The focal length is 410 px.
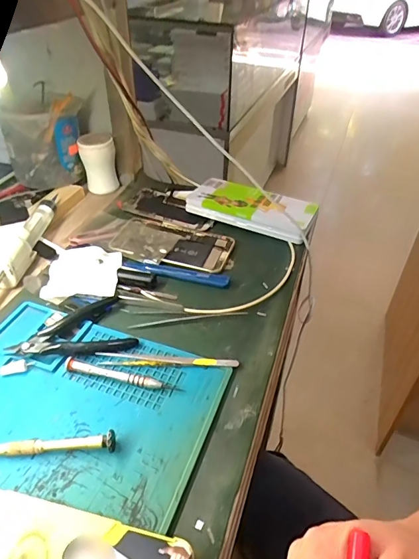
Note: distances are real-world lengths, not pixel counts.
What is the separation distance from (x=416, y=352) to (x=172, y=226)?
30.32 inches

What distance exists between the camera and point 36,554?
258 mm

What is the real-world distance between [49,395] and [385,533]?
0.942ft

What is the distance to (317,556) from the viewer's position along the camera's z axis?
20.3cm

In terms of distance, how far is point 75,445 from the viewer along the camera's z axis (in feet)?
1.07

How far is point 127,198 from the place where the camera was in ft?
2.11

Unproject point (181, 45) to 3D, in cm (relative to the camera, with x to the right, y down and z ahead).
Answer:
(-7.9, -65.4, 114.1)

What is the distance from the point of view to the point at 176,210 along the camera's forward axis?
2.030 feet

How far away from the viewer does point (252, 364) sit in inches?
15.78

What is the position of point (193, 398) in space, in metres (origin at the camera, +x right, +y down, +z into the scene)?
(-0.014, 0.108, 0.369)

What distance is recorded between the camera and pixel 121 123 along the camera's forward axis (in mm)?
609

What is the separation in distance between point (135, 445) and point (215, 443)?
6.6 cm

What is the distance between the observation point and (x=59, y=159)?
0.61 metres

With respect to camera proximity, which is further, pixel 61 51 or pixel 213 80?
pixel 213 80

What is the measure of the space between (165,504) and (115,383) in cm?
11.8

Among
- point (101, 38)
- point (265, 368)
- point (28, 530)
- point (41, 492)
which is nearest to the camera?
point (28, 530)

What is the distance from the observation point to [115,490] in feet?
1.01

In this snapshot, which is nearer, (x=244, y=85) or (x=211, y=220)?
(x=211, y=220)

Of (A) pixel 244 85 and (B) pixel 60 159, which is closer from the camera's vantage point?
(B) pixel 60 159

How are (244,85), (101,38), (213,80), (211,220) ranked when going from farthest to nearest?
(244,85), (213,80), (211,220), (101,38)

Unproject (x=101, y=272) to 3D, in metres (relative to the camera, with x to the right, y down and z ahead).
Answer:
(-0.129, -0.008, 0.490)

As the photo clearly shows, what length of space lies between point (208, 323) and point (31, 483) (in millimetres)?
215

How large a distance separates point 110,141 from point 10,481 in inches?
18.80
